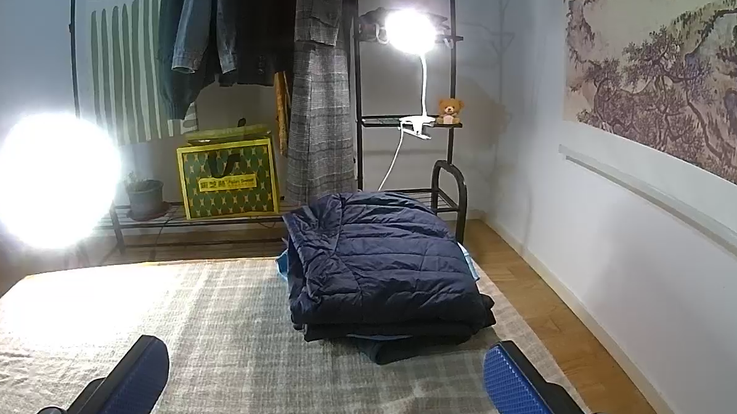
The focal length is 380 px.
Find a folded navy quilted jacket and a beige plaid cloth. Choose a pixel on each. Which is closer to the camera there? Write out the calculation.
Folded navy quilted jacket: at (382, 273), depth ≈ 57.6 cm
Beige plaid cloth: at (259, 403), depth ≈ 47.8 cm
Depths: 47.8 < 57.6
Closer: beige plaid cloth
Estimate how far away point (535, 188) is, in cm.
137.4
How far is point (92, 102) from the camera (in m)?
1.242
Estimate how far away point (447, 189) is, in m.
1.556
